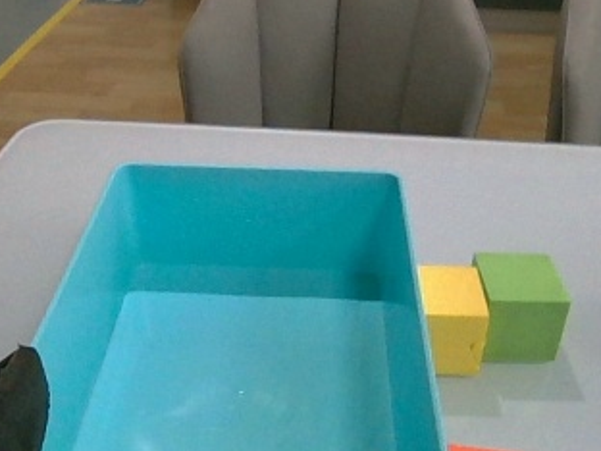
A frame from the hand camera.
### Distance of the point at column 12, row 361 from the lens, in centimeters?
Roughly 9.3 cm from the viewpoint.

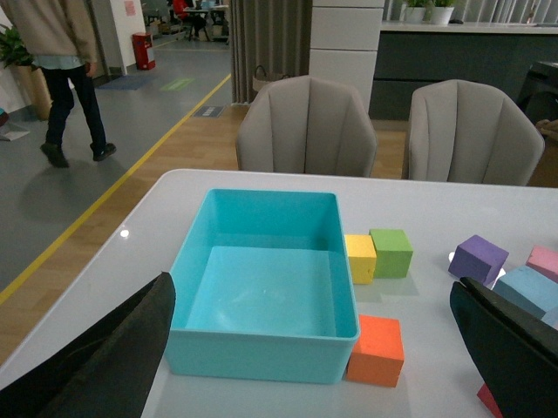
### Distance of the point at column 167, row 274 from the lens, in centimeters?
Roughly 9.8 cm from the viewpoint.

